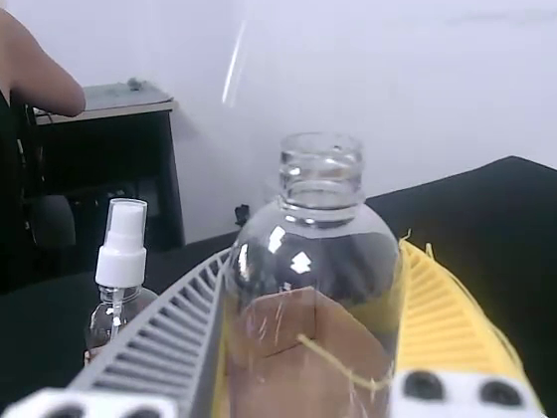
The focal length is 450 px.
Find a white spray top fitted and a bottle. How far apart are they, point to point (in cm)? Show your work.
White spray top fitted: at (122, 253), depth ≈ 23.2 cm
Bottle: at (120, 273), depth ≈ 23.3 cm
Gap across the image ≈ 1.0 cm
Depth gap = 23.3 - 23.2 = 0.1 cm
Straight-line distance = √(gap across the image² + depth gap²) = √(1.0² + 0.1²) = 1.0 cm
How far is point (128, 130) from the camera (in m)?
1.72
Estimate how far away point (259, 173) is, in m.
1.69
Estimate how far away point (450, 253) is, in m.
0.49
